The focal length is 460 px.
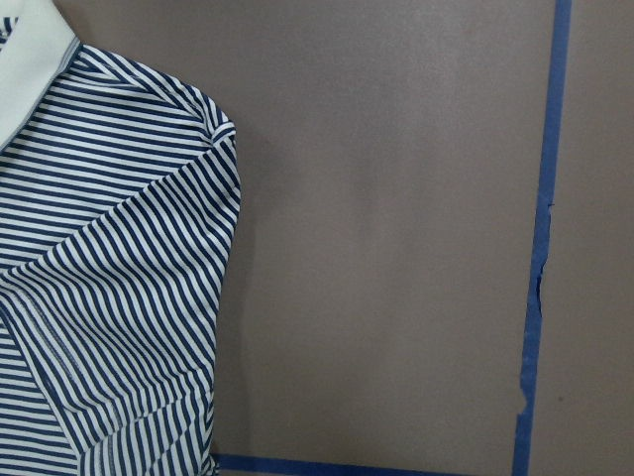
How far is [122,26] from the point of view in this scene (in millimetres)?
289

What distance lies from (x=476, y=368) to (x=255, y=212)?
6.66 inches

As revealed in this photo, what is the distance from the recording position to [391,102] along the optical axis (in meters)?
0.285

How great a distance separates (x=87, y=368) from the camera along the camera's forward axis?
0.916 feet

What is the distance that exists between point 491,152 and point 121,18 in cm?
24.7

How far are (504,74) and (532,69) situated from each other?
0.017 meters

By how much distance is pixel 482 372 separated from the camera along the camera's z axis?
285 mm

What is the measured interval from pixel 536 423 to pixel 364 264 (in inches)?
5.76

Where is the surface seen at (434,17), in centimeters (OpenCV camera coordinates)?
(7.2, -13.6, 28.5)

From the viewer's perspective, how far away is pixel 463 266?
0.935 ft

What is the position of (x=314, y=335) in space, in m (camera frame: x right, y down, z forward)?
(-0.002, 0.062, 0.287)

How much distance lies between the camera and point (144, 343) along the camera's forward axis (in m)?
0.271

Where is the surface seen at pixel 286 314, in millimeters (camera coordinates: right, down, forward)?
(-20, 49, 287)

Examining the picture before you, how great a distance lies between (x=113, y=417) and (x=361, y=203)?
19.9 centimetres

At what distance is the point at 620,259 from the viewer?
0.284 meters

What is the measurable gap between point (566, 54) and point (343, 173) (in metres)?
0.156

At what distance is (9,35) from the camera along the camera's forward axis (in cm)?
28.2

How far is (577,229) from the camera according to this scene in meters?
0.284
